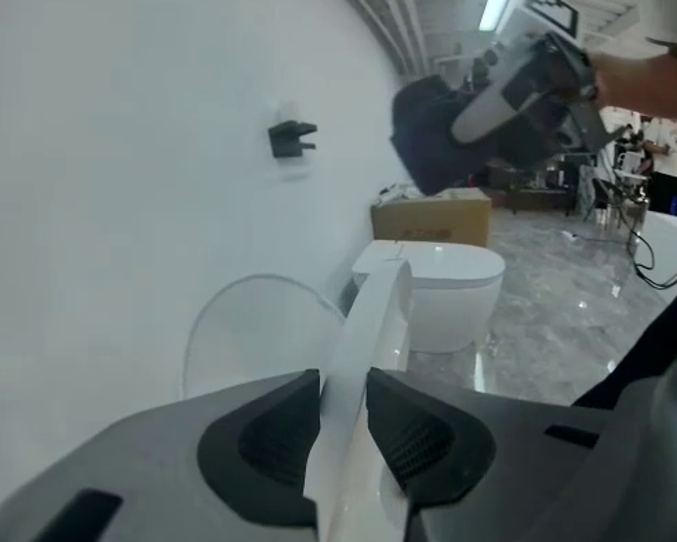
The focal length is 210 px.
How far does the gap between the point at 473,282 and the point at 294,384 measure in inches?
33.65

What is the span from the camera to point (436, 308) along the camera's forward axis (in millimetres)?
851

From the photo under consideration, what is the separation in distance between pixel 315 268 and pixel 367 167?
3.080ft

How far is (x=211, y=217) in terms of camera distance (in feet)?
1.532

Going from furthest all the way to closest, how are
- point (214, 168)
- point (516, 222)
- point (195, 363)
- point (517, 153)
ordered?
point (516, 222) → point (214, 168) → point (195, 363) → point (517, 153)

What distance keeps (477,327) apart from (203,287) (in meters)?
1.122

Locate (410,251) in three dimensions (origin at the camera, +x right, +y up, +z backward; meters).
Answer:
(0.363, 0.097, -1.022)

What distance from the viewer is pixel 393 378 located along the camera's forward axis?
88 millimetres

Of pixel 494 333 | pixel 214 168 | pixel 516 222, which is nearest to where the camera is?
pixel 214 168

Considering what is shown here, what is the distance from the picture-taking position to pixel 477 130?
0.116 meters

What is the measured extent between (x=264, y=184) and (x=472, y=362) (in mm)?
1193

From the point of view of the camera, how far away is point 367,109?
139.4 centimetres

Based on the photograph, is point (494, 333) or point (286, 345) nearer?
point (286, 345)

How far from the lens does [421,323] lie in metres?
0.926

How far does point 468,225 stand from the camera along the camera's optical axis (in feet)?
3.997

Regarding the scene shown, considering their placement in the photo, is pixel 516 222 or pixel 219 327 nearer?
pixel 219 327

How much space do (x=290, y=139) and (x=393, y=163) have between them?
1788 mm

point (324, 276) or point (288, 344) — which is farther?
point (324, 276)

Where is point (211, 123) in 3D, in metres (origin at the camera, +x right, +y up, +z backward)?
(-0.329, 0.382, -0.423)

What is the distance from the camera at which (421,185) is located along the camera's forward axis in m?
0.155

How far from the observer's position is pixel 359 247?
1.311 meters

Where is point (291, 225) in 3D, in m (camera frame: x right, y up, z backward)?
(-0.172, 0.167, -0.746)

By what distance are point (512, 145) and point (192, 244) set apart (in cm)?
56.7
